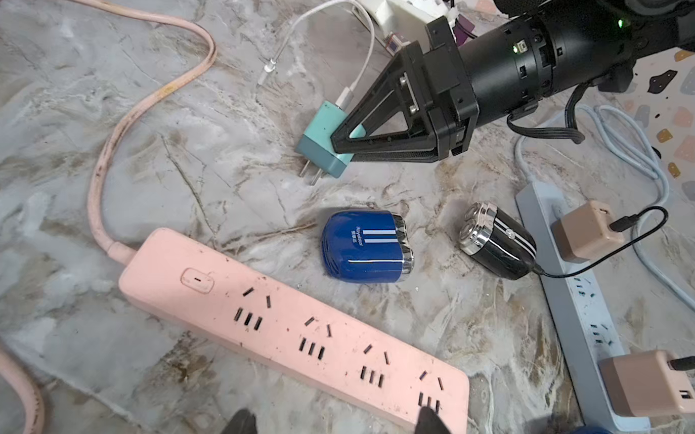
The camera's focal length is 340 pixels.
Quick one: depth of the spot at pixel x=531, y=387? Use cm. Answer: 28.5
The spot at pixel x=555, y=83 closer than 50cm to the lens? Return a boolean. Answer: True
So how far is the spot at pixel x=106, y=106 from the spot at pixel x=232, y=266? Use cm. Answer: 16.3
